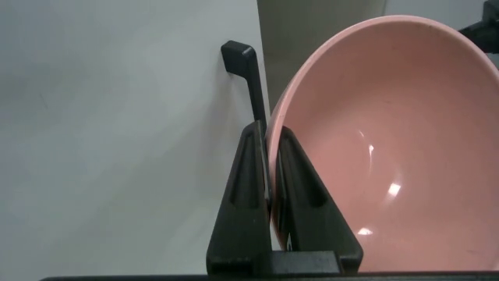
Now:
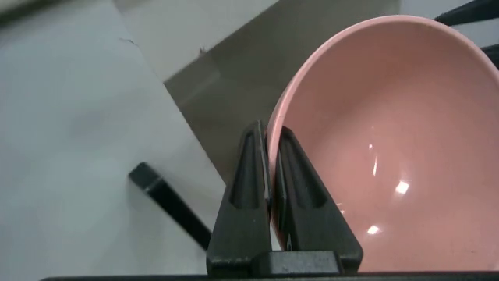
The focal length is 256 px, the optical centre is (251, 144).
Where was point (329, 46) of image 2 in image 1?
on the gripper
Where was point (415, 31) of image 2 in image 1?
on the gripper
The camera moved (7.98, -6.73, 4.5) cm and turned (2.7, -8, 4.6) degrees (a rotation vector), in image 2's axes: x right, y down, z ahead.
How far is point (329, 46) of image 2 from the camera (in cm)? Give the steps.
Match in image 1: it moves with the camera, so can't triangulate
Depth by eye ≈ 10.5 cm
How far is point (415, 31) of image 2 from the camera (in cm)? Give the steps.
Match in image 1: it moves with the camera, so can't triangulate
Depth by eye ≈ 11.0 cm
